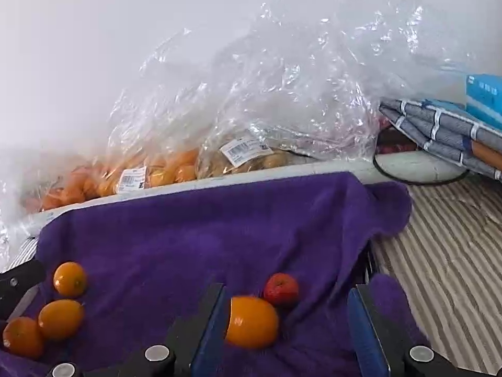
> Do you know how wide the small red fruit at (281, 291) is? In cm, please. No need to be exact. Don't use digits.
two centimetres
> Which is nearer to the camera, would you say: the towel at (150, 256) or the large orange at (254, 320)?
the large orange
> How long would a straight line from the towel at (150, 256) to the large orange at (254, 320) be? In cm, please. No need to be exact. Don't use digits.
fifteen centimetres
